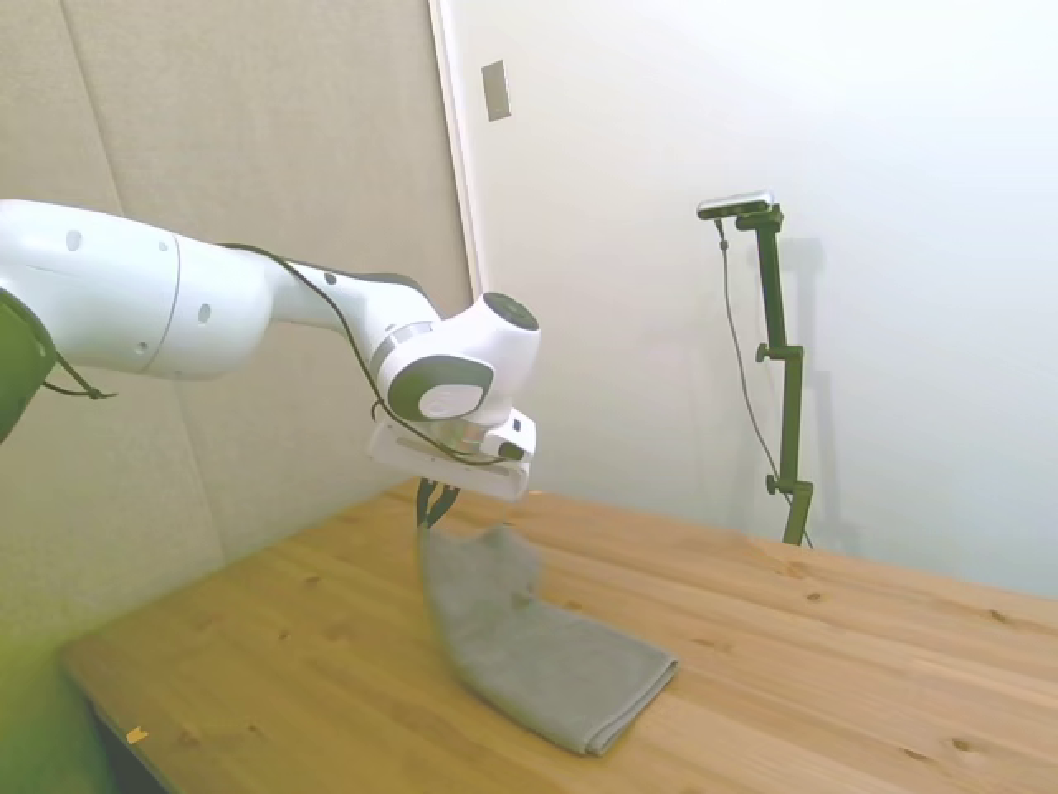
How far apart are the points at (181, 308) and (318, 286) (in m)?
0.19
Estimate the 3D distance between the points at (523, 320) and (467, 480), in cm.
23.6
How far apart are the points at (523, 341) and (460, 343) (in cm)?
6.8
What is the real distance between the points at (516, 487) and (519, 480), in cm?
1.4
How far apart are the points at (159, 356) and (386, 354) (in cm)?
21.7
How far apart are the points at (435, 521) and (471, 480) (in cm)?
9.7
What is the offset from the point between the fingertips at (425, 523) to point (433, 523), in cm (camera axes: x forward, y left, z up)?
-1.6, -1.3, 0.3
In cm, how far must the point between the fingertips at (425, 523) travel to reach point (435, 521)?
2.5
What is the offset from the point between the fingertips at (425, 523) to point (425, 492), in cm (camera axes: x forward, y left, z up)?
-4.7, -0.8, 4.9
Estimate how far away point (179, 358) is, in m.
0.47
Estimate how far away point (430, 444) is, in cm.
78.1
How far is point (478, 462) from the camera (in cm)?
79.4
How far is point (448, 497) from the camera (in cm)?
83.4
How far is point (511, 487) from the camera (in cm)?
81.0
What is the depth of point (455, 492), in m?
0.83
